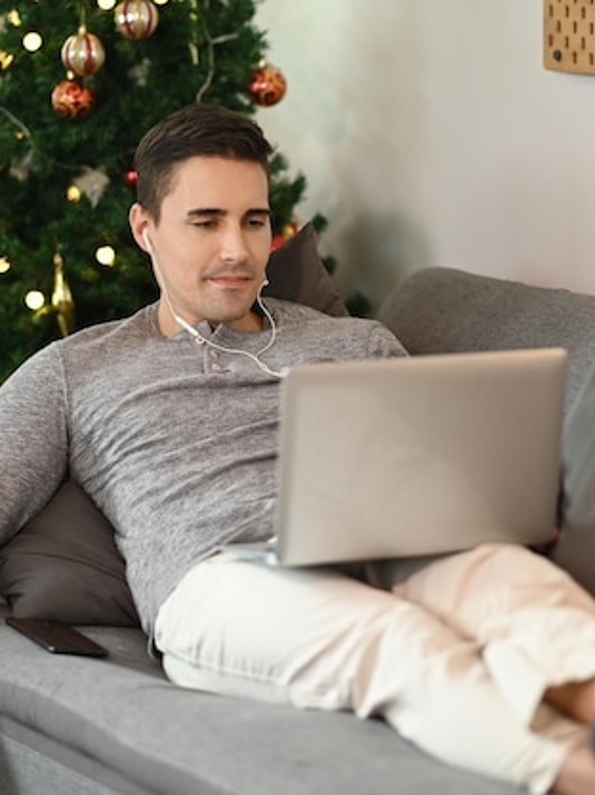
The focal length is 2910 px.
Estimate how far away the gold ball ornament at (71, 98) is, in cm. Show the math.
Opposite edges: (50, 98), (93, 98)
True size parallel to the image plane ≈ 7.3 cm
Size in pixels = 93 - 50 = 43 px
Distance = focal length × true size / size in pixels = 2910 × 7.3 / 43 = 494.0 cm
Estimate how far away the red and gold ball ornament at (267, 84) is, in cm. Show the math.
Opposite edges: (267, 62), (267, 107)
True size parallel to the image plane ≈ 8.1 cm
Size in pixels = 107 - 62 = 45 px
Distance = focal length × true size / size in pixels = 2910 × 8.1 / 45 = 523.8 cm
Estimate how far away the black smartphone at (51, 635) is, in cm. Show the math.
Opposite edges: (8, 626), (104, 647)
True size parallel to the image plane ≈ 13.3 cm
Size in pixels = √((104 - 8)² + (647 - 626)²) = 98 px
Distance = focal length × true size / size in pixels = 2910 × 13.3 / 98 = 394.9 cm
